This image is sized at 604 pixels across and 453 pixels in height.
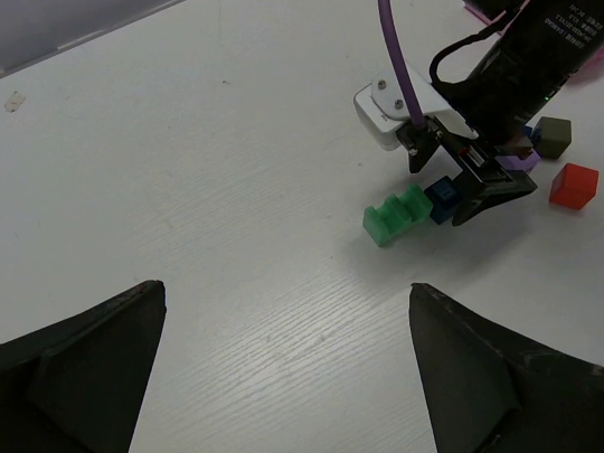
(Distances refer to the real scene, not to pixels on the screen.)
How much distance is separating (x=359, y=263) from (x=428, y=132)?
0.527 ft

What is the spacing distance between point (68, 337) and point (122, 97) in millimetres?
511

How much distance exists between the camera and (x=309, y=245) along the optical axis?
1.418 ft

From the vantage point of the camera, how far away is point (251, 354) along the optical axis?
38.8 centimetres

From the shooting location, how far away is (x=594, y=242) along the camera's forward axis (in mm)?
414

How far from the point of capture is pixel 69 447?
0.089 m

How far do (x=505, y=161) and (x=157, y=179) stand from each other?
34.8 centimetres

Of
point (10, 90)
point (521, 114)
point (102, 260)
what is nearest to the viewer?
point (521, 114)

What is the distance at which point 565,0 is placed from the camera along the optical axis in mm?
276

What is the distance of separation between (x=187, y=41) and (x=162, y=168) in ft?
0.641

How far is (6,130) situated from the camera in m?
0.530

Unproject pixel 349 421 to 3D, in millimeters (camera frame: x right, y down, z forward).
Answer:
(40, 162, 358)

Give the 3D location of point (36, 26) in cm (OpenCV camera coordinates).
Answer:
(-35.5, -26.7, 58.9)

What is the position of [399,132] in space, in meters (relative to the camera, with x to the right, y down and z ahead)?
(0.064, -0.061, 0.290)

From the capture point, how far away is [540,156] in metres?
0.455

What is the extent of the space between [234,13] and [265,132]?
0.207 metres

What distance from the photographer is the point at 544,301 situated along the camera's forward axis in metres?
0.392

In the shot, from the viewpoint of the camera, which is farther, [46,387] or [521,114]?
[521,114]

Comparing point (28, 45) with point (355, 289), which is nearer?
point (355, 289)

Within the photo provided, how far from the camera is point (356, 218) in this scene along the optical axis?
442 millimetres

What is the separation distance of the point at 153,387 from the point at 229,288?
110mm

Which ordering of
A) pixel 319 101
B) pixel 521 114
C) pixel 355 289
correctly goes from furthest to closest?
pixel 319 101
pixel 355 289
pixel 521 114

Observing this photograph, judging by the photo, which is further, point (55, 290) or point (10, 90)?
point (10, 90)
